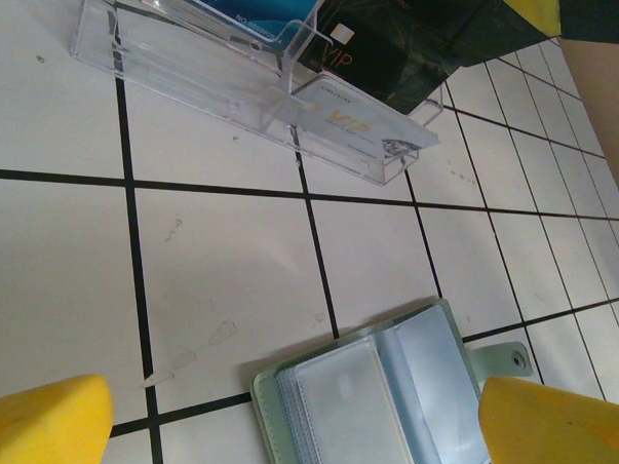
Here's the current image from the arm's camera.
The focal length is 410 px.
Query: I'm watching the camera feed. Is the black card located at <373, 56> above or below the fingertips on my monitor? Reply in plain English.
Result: The black card located at <373, 56> appears above the fingertips in the picture.
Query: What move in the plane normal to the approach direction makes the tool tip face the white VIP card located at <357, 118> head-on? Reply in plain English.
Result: It needs 3.6 cm to the right and 3.7 cm up.
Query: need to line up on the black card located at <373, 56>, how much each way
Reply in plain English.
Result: Shift it 4.4 cm to the right and 6.8 cm up.
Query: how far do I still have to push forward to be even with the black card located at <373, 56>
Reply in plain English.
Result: About 17.9 cm.
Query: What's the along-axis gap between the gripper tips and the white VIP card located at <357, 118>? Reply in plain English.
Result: 16.5 cm.
